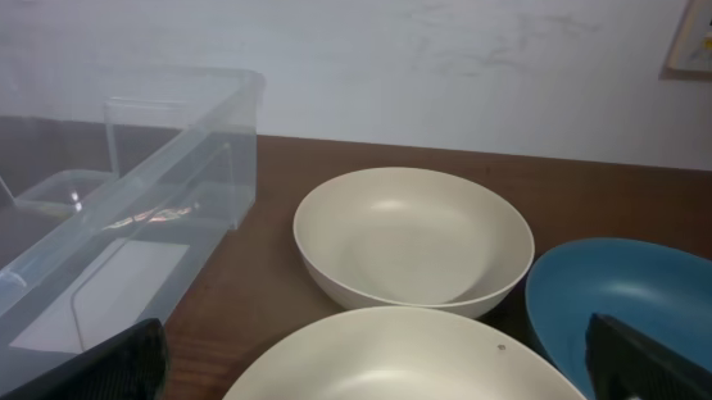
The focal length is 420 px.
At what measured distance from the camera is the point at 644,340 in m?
0.07

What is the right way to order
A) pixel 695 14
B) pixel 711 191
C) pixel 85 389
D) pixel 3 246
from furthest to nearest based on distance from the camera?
1. pixel 711 191
2. pixel 695 14
3. pixel 3 246
4. pixel 85 389

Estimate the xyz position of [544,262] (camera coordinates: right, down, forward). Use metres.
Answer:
(0.144, 0.047, 0.315)

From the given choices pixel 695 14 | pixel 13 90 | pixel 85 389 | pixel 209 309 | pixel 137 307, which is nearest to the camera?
pixel 85 389

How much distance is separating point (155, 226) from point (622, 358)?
0.28 m

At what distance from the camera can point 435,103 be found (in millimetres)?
584

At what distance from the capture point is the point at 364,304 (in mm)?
310

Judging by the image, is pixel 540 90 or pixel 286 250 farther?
pixel 540 90

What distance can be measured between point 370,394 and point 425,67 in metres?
0.43

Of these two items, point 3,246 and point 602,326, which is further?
point 3,246

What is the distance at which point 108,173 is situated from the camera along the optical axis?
19.61 inches

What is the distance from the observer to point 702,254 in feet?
1.35

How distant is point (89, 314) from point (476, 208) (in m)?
0.33

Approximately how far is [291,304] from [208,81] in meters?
0.25

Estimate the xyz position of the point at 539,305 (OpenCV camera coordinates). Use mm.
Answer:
(133, 77, 299)

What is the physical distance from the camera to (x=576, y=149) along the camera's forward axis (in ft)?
1.94

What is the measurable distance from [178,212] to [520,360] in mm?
252

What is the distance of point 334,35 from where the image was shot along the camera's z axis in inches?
21.86

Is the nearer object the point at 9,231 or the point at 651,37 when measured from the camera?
the point at 9,231

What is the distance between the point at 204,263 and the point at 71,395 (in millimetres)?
317

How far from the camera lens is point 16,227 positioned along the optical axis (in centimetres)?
39.8

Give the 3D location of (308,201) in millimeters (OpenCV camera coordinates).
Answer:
(-44, 2, 391)

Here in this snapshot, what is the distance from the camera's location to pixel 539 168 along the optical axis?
0.57 m
